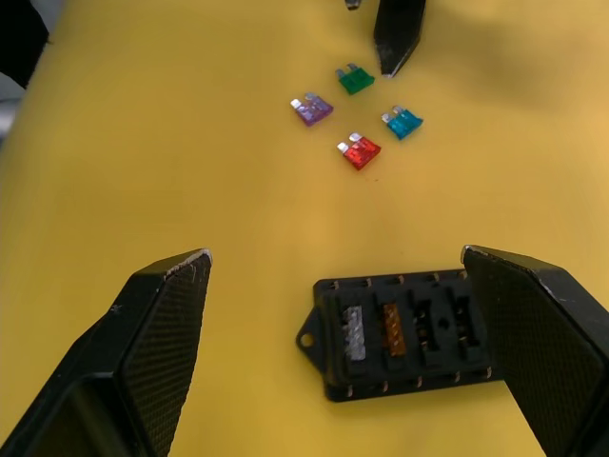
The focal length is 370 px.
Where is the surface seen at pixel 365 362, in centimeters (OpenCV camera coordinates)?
(2.4, 5.4, 14.6)

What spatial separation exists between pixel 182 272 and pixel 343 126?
0.151 m

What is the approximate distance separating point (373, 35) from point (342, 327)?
0.185 m

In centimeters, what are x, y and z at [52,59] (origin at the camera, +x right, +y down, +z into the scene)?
(-14.2, -9.4, 20.7)

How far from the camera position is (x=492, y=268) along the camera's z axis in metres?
0.088

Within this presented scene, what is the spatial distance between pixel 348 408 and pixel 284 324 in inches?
1.73

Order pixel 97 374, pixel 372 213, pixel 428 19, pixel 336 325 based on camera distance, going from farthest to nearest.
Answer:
1. pixel 428 19
2. pixel 372 213
3. pixel 336 325
4. pixel 97 374

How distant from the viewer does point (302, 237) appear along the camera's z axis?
18.1 centimetres

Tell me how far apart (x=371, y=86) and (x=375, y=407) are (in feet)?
0.565

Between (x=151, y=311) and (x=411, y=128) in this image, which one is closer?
(x=151, y=311)

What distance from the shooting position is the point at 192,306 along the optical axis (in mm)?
88

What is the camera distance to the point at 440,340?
14.9 cm

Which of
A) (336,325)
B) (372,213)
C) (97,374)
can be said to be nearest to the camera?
(97,374)

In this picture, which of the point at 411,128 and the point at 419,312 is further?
the point at 411,128

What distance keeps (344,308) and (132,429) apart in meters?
0.104

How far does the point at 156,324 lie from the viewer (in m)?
0.067

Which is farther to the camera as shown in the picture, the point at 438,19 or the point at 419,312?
the point at 438,19

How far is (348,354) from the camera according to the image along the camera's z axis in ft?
0.481

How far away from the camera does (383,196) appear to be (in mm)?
195

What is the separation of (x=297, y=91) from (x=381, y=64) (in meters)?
0.057

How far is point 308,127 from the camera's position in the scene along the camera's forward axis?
8.09 inches

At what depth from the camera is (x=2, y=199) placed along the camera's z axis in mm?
172

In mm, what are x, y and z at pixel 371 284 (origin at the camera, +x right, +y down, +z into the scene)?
(29, 25, 161)
